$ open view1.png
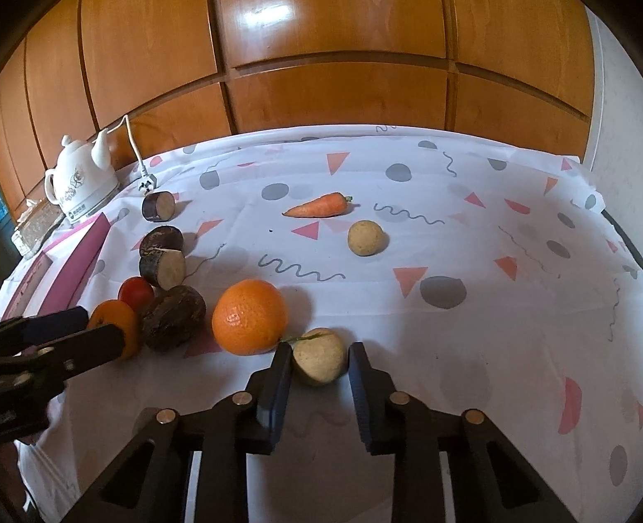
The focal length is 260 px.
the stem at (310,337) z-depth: 114 millimeters
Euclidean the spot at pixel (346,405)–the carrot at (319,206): 167 millimeters
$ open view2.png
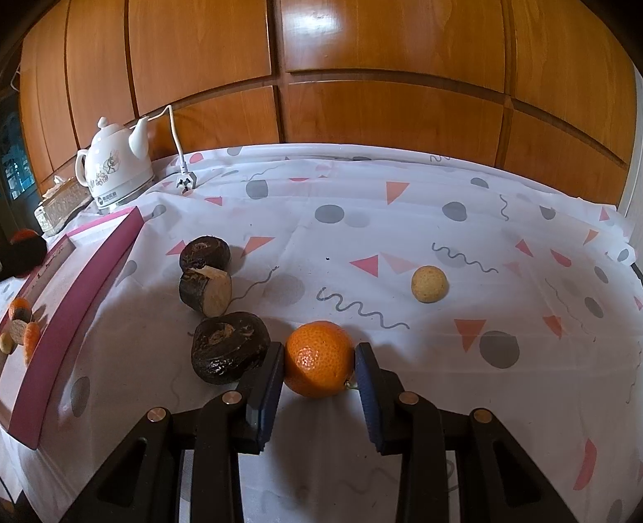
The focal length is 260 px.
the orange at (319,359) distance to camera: 107 millimeters
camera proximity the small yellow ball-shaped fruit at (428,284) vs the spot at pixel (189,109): The small yellow ball-shaped fruit at (428,284)
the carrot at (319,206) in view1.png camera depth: 225 millimeters
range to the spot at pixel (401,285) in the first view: 158 millimeters
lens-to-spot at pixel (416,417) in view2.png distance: 65 millimeters
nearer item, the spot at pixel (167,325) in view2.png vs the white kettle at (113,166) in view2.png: The spot at pixel (167,325) in view2.png
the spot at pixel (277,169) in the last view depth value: 367 millimeters
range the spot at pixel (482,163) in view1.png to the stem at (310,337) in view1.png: 292 millimeters
